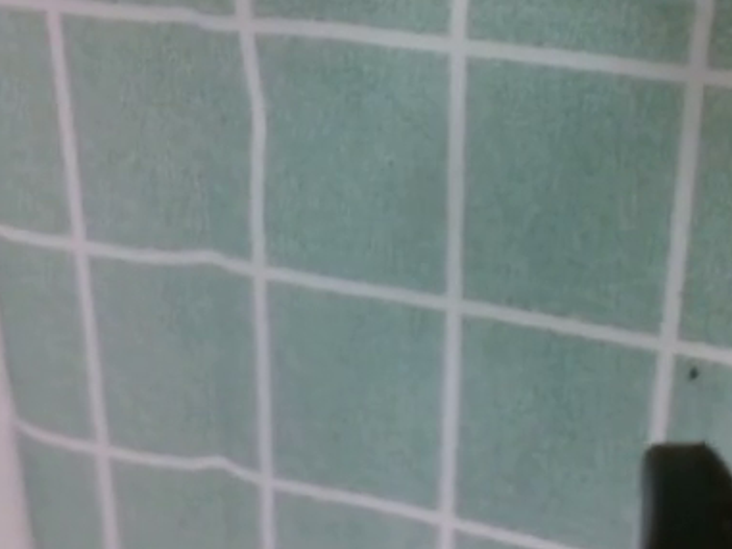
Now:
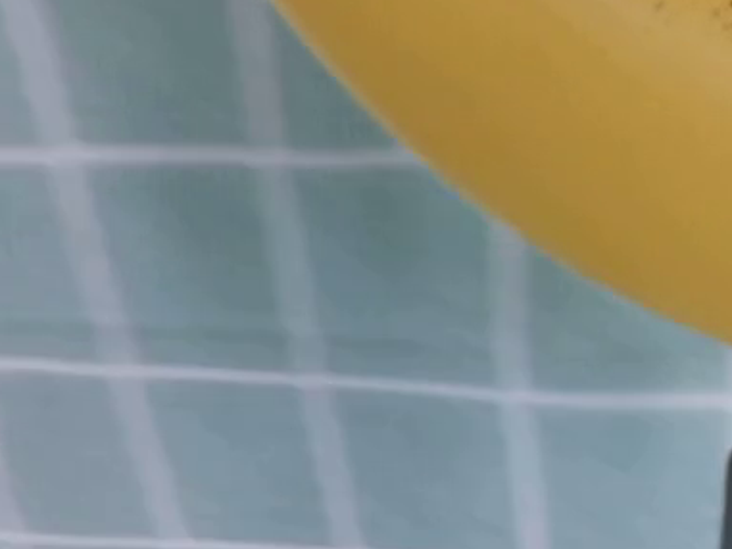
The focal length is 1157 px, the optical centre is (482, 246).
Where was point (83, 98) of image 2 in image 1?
out of view
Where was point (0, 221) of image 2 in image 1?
out of view
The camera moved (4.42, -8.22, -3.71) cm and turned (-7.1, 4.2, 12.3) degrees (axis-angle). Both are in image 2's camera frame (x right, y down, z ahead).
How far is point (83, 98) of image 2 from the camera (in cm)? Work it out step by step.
In image 1: out of view, so can't triangulate
Estimated depth ≈ 22.2 cm
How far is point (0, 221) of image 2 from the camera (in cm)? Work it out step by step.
In image 1: out of view, so can't triangulate
Estimated depth ≈ 24.0 cm
